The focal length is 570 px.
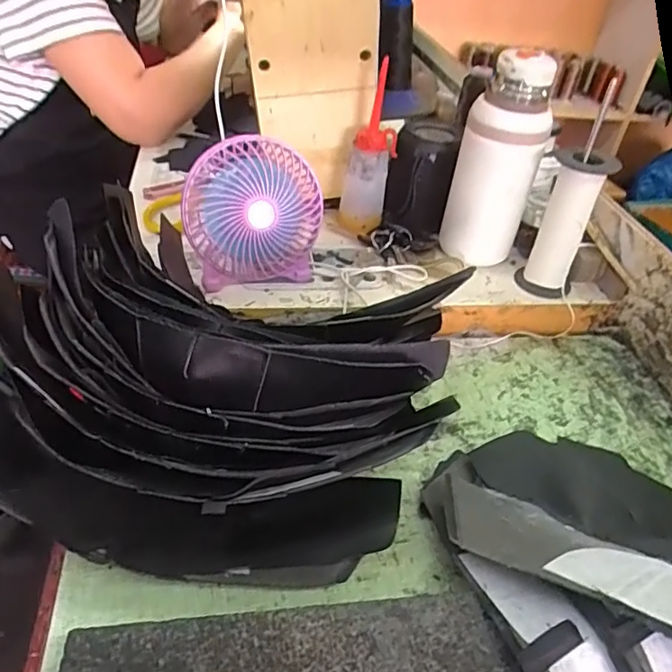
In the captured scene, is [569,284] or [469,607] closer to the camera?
[469,607]

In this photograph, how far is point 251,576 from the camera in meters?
0.350

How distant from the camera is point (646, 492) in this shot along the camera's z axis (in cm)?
44.3

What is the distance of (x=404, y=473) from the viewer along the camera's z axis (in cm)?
44.3

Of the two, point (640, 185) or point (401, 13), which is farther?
point (640, 185)

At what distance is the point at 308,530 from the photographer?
1.208 ft

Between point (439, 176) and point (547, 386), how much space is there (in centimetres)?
26.1

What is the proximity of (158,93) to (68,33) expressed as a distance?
127mm

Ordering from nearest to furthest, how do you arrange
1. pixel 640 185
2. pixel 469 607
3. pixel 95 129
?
pixel 469 607, pixel 95 129, pixel 640 185

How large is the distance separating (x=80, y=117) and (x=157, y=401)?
2.072ft

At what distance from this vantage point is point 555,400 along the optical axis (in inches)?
20.58

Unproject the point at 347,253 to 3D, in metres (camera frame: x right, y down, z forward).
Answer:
(0.013, -0.092, 0.633)

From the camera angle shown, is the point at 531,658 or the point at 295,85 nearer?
the point at 531,658

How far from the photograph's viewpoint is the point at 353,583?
1.209 feet

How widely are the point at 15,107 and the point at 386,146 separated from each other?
573mm

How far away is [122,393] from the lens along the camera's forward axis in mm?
379

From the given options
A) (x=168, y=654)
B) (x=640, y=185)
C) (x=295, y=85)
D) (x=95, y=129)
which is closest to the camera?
(x=168, y=654)

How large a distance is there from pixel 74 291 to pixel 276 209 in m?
0.210

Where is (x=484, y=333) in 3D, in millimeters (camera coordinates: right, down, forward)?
(155, -2, 593)

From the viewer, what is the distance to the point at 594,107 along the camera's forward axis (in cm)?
187.8

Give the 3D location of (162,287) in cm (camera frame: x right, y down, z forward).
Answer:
(-12.6, -3.5, 41.2)

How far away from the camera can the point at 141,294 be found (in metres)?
0.407

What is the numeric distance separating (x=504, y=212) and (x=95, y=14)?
587 millimetres
